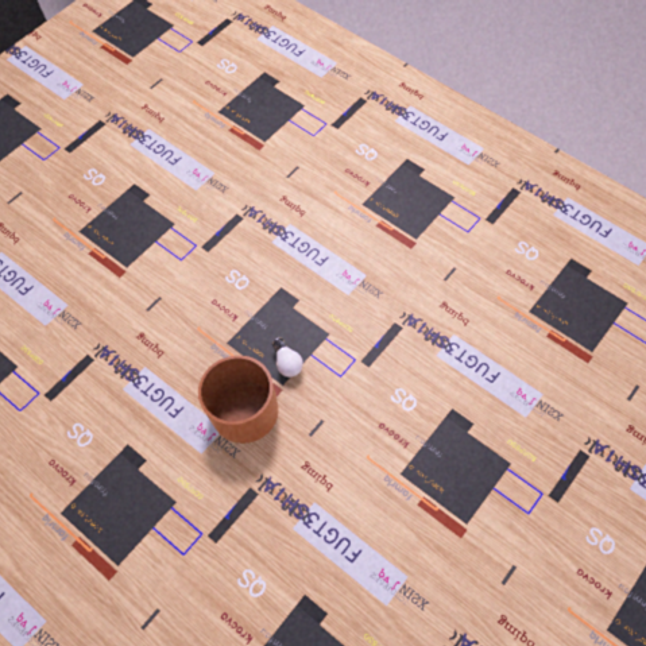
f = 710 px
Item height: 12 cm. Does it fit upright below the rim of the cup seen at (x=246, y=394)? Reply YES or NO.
NO
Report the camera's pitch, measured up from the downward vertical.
Approximately 29 degrees
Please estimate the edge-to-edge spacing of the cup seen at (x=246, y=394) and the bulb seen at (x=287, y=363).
Approximately 2 cm
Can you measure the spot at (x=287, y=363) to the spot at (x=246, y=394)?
Approximately 7 cm
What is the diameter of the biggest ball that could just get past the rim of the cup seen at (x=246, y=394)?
Approximately 8 cm
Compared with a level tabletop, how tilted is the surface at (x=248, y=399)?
Approximately 0 degrees
